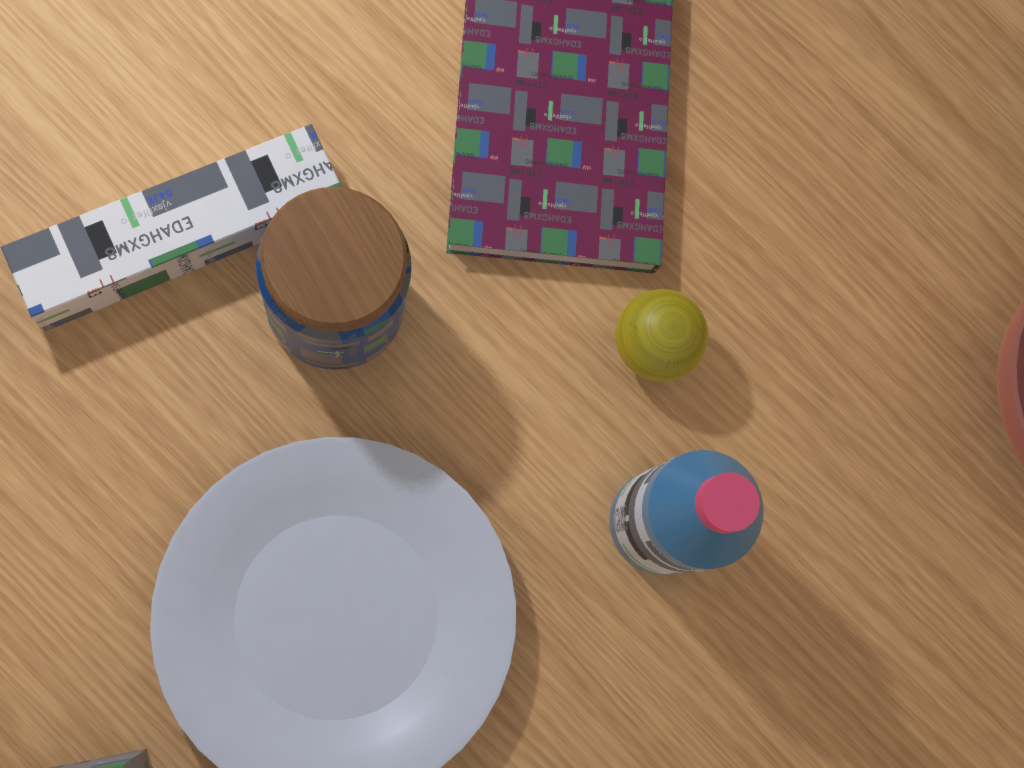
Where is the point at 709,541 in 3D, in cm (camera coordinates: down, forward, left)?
(8.2, 65.5, -10.3)

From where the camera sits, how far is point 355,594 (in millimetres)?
741

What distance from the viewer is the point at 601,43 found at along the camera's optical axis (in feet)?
2.65

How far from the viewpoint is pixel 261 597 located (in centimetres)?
73.3

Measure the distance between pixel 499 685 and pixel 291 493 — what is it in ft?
0.54

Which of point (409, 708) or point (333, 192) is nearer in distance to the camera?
point (333, 192)

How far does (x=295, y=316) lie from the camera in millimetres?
661

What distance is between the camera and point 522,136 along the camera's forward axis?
0.79m

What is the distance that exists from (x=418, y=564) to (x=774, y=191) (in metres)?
0.34

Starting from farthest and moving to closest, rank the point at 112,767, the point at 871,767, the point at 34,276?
the point at 871,767, the point at 34,276, the point at 112,767

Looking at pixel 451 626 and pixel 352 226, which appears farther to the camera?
pixel 451 626

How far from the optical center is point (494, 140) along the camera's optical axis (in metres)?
0.79

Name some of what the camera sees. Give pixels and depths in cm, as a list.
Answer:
- ball (661, 335): 74.0 cm
- plate (333, 612): 73.7 cm

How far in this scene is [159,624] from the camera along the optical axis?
2.314 feet

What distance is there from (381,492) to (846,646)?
0.30 metres

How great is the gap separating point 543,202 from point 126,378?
27.5 centimetres

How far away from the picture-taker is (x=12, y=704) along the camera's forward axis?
2.326ft

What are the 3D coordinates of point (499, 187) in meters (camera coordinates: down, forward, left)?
(-0.122, 0.781, 0.008)
